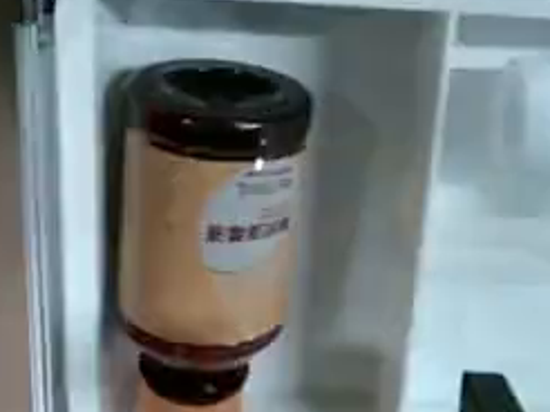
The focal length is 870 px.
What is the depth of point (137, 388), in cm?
23.4
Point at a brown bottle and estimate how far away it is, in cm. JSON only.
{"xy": [215, 142], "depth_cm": 19.2}
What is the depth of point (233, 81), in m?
0.21
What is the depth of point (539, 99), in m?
0.20
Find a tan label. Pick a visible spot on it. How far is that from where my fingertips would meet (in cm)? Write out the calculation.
Where the fingertips would meet: at (210, 386), depth ~ 15.6 cm
Tan label: at (211, 227), depth ~ 19.7 cm
Ahead = object depth - fingertip depth = 19.7 - 15.6 = 4.1 cm
Right of the fingertips ~ -0.2 cm
Down from the fingertips ~ -2.3 cm
Total distance = sqrt(ahead**2 + right**2 + down**2) = sqrt(4.1**2 + (-0.2)**2 + (-2.3)**2) = 4.7 cm
